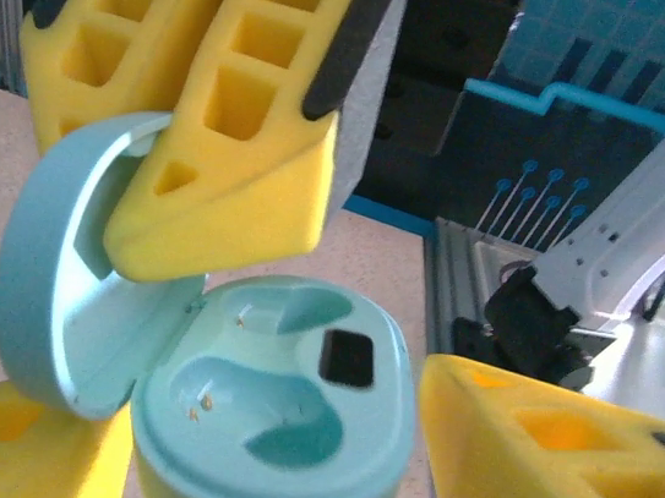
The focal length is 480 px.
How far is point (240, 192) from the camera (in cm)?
6.7
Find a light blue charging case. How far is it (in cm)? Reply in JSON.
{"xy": [268, 388], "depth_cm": 6.9}
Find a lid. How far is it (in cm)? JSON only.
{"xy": [75, 339], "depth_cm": 6.5}
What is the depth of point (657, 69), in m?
0.564
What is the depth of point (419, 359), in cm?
49.1
